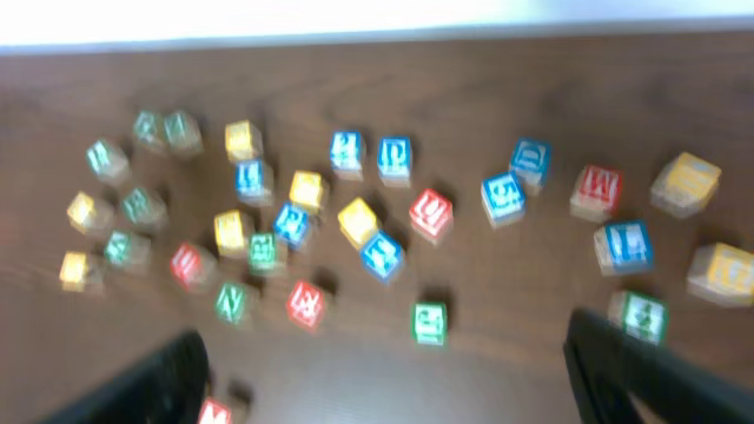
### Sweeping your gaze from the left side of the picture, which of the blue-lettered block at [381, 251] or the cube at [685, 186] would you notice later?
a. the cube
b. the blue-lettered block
a.

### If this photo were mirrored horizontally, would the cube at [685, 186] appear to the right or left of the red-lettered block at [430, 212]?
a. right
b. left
b.

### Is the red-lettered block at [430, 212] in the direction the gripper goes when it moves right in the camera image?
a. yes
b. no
a.

